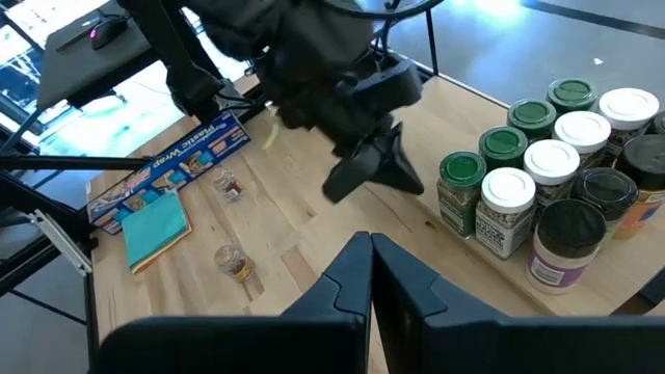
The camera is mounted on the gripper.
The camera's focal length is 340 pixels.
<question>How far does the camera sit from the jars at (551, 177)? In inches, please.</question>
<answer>11.8 inches.</answer>
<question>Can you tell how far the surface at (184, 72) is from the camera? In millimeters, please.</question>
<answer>604 millimeters.</answer>
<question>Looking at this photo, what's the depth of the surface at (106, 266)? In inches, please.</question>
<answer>25.3 inches.</answer>
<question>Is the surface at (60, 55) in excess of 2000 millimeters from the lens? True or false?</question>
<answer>False.</answer>
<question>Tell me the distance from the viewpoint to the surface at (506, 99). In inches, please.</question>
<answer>63.6 inches.</answer>
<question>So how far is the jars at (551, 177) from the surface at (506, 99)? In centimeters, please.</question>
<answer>151.2 centimeters.</answer>
